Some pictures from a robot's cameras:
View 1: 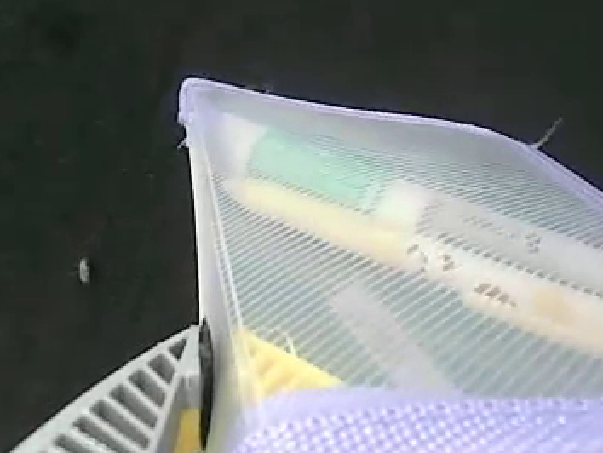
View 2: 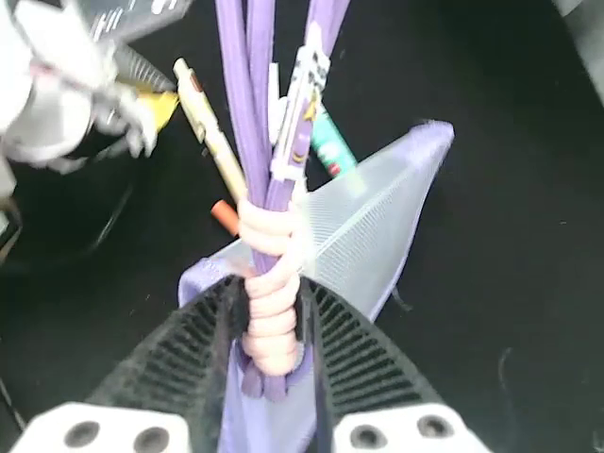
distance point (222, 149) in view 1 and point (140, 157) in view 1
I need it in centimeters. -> The Euclidean distance from point (222, 149) in view 1 to point (140, 157) in view 1 measures 4.7 cm.
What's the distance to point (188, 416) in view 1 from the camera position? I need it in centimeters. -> Along the camera's viewing axis, point (188, 416) in view 1 is 11.9 cm out.
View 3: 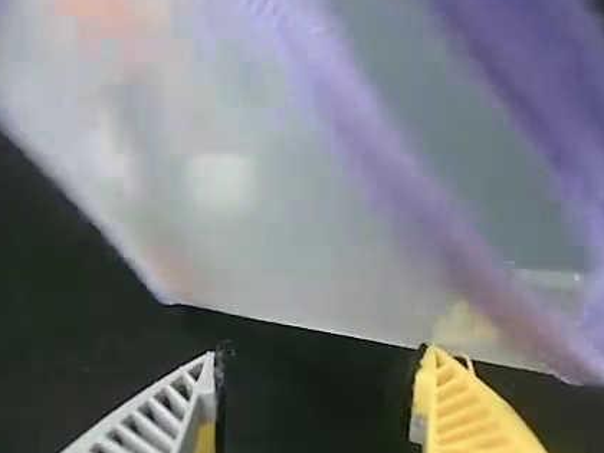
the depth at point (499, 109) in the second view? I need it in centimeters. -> Relative to the camera, point (499, 109) in the second view sits at a depth of 38.9 cm.
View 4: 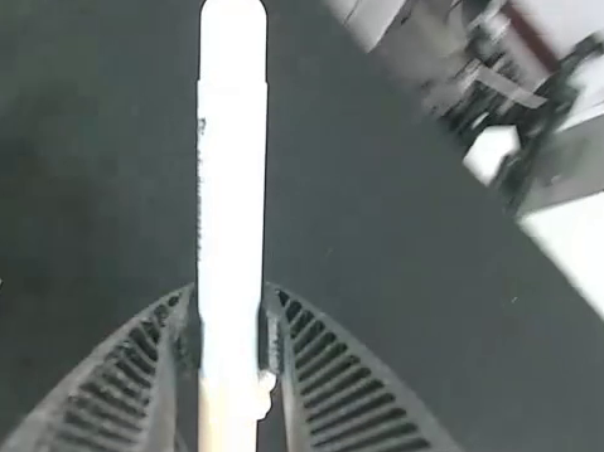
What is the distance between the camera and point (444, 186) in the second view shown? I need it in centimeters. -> Point (444, 186) in the second view shown appears at a camera distance of 36.6 cm.
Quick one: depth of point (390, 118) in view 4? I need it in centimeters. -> Point (390, 118) in view 4 sits 35.9 cm from the camera.
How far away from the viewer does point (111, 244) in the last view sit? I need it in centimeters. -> The camera sees point (111, 244) in the last view at a depth of 26.1 cm.
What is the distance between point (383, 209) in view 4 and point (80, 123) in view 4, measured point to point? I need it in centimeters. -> distance from point (383, 209) in view 4 to point (80, 123) in view 4 is roughly 17.4 cm
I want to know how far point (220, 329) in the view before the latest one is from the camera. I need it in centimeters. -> Point (220, 329) in the view before the latest one sits 27.0 cm from the camera.
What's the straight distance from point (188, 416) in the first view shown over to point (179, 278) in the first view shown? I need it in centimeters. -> The estimated distance from point (179, 278) in the first view shown to point (188, 416) in the first view shown is 16.1 cm.
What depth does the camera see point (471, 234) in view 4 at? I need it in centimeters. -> Point (471, 234) in view 4 sits 36.8 cm from the camera.
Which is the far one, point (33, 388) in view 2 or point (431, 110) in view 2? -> Out of point (33, 388) in view 2 and point (431, 110) in view 2, the one further from the camera is point (431, 110) in view 2.
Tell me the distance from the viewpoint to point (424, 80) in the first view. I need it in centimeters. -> The depth of point (424, 80) in the first view is 30.3 cm.
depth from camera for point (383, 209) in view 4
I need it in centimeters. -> Along the camera's viewing axis, point (383, 209) in view 4 is 34.0 cm out.
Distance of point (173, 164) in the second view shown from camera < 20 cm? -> No.
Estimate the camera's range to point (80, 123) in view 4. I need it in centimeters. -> Measured from the camera, point (80, 123) in view 4 is 26.7 cm away.
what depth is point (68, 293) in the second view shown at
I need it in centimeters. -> The distance between the lens and point (68, 293) in the second view shown is 28.3 cm.
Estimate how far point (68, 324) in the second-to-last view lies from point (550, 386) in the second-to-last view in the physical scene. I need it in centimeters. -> distance from point (550, 386) in the second-to-last view to point (68, 324) in the second-to-last view is roughly 19.7 cm
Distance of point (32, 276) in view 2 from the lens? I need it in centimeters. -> The distance from the camera to point (32, 276) in view 2 comes out to 28.0 cm.
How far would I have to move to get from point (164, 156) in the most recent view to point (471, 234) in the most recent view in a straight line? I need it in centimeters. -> Measured point to point, point (164, 156) in the most recent view and point (471, 234) in the most recent view are 19.9 cm apart.
